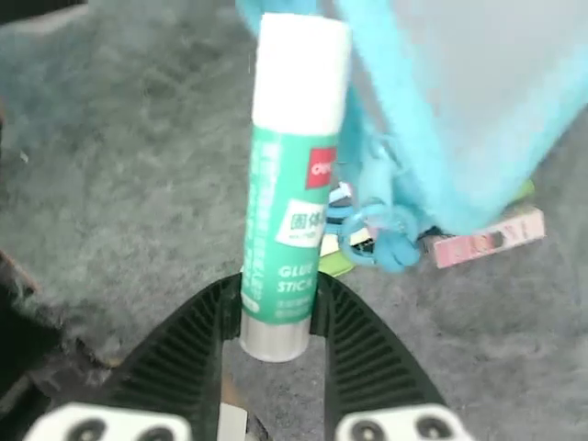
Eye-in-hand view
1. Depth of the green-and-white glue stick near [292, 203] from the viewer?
9.8 cm
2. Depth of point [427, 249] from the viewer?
23.7 cm
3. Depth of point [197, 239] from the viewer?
22.7 cm
